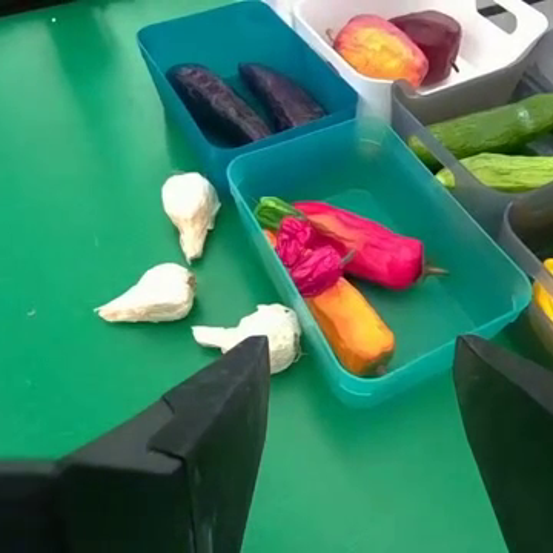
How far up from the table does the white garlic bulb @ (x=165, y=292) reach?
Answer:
about 31 mm
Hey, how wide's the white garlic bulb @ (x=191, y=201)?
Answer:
about 36 mm
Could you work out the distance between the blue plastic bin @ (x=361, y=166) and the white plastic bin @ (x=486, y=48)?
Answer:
about 202 mm
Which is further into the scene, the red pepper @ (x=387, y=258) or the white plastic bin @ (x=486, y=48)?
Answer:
the white plastic bin
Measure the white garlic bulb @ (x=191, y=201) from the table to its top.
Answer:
about 39 mm
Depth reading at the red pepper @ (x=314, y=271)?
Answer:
about 315 mm
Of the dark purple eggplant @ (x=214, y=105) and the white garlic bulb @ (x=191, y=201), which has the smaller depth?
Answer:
the white garlic bulb
